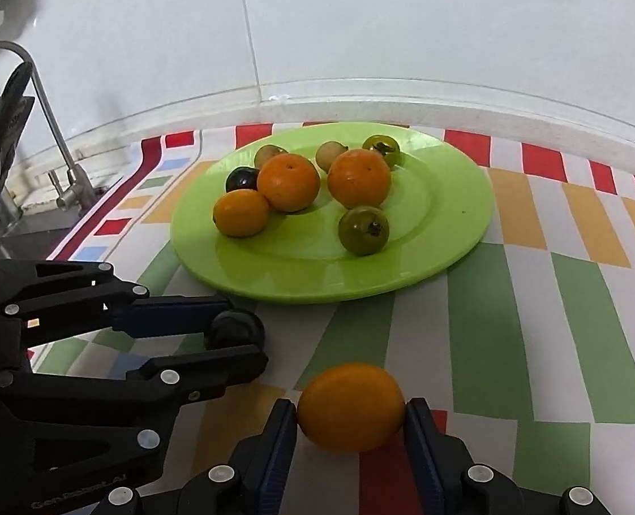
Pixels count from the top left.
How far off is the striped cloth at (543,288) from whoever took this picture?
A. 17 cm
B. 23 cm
A.
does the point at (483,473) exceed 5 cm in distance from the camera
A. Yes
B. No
A.
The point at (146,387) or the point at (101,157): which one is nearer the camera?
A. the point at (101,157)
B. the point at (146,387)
B.
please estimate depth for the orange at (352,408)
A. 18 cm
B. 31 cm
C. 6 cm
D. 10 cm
D.
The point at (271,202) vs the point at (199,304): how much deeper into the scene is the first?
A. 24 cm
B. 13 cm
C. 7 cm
C.
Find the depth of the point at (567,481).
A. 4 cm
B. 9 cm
B.
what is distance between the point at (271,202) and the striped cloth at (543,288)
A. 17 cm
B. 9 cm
A.
